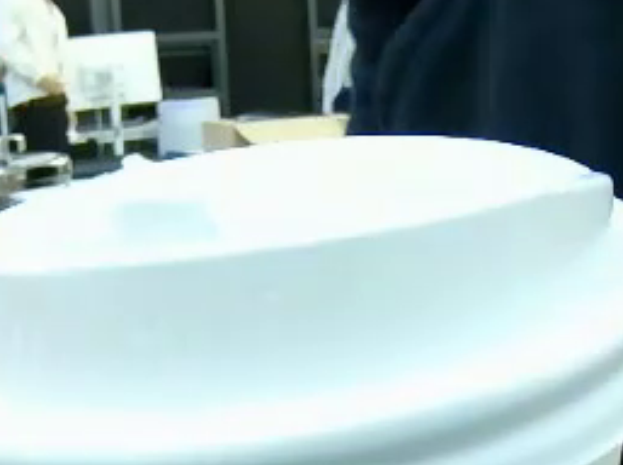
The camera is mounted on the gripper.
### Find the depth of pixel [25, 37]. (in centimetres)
It's 400.5 centimetres away.

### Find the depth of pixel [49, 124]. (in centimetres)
It's 420.5 centimetres away.

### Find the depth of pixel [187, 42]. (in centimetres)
It's 620.9 centimetres away.

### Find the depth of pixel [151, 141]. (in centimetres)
It's 542.2 centimetres away.

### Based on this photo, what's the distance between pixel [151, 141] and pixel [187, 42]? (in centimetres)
Roughly 112.7 centimetres.

